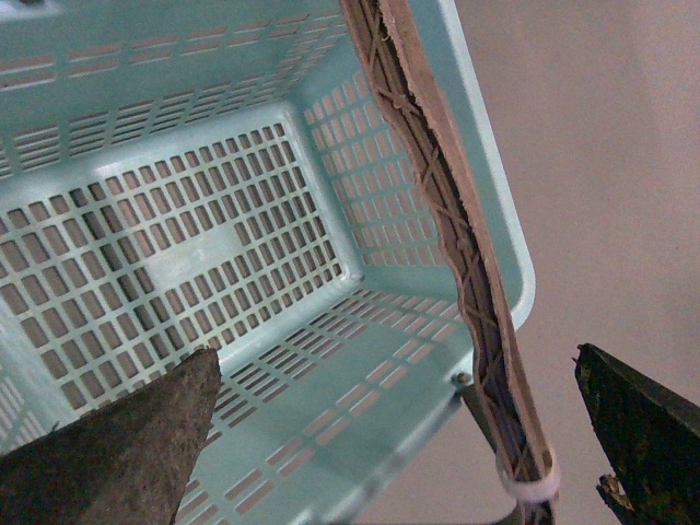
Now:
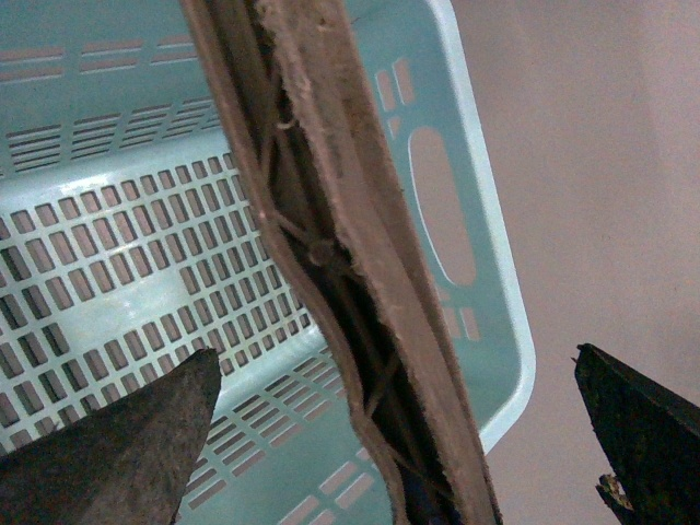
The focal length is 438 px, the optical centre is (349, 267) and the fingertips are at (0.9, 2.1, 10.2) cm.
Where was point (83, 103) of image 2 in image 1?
[175, 80]
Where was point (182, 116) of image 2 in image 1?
[235, 93]
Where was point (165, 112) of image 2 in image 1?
[225, 88]
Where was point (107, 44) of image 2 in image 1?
[202, 31]
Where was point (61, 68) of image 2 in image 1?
[170, 51]
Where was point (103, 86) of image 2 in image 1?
[191, 66]
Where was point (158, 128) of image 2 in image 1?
[215, 104]
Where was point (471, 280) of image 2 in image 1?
[483, 226]
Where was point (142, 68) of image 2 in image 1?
[220, 50]
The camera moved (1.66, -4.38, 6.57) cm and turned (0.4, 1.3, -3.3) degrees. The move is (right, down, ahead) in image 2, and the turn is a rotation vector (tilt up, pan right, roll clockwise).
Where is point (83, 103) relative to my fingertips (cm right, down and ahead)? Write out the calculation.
Same point in image 1: (175, 80)
Lens distortion: small
With the camera's turn undone = (175, 80) rotated by (-0.4, -1.3, 3.3) degrees = (175, 72)
Disparity in x = 175 − 83 = 92 px
Pixels from centre = 175 − 349 = -174 px
Depth = (focal length × move right − pixels from centre × move ahead) ÷ disparity = (438 × 1.66 − (-174) × 6.57) ÷ 92 = (727.08 − (-1143.18)) ÷ 92 = 1870.26 ÷ 92 = 20.3 cm
Right of the camera ≈ -12.5 cm
Down from the camera ≈ -7.7 cm
Offset = (right, down, depth) − fingertips = (-12.5, -7.7, 20.3) − (0.9, 2.1, 10.2) = (-13.4, -9.8, 10.1) cm
If I closed now, would that point be between the fingertips? no
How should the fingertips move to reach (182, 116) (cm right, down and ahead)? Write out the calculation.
Same point in image 1: (235, 93)
Lens distortion: small
With the camera's turn undone = (235, 93) rotated by (-0.4, -1.3, 3.3) degrees = (235, 89)
Disparity in x = 235 − 182 = 53 px
Pixels from centre = 235 − 349 = -114 px
Depth = (focal length × move right − pixels from centre × move ahead) ÷ disparity = (438 × 1.66 − (-114) × 6.57) ÷ 53 = (727.08 − (-748.98)) ÷ 53 = 1476.06 ÷ 53 = 27.9 cm
Right of the camera ≈ -10.8 cm
Down from the camera ≈ -9.7 cm
Offset = (right, down, depth) − fingertips = (-10.8, -9.7, 27.9) − (0.9, 2.1, 10.2) = (-11.7, -11.8, 17.7) cm
If I closed now, would that point be between the fingertips? no
